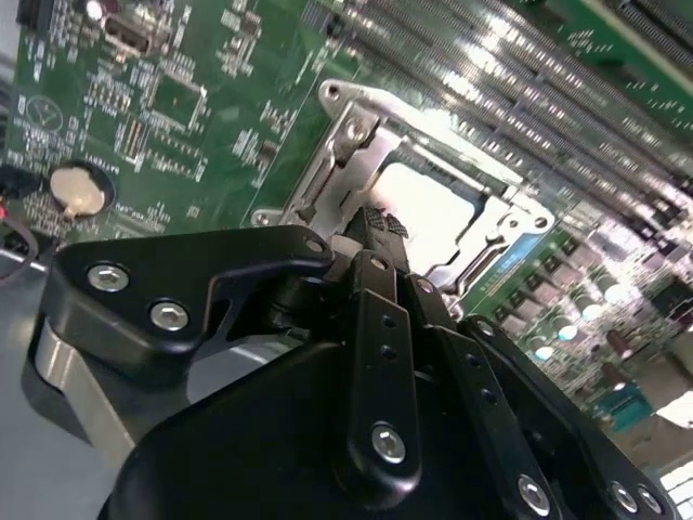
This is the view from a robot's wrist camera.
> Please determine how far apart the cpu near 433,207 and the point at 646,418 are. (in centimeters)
Roughly 16.1 centimeters in a straight line.
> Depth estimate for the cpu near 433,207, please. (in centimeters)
Depth: 15.7 centimeters.
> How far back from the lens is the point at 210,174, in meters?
The point at 210,174 sits about 0.161 meters away.
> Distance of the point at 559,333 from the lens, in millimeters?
I'd say 187 millimeters.
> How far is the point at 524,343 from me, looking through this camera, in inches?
The camera is 8.0 inches from the point at 524,343.
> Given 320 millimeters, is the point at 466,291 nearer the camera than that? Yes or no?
yes
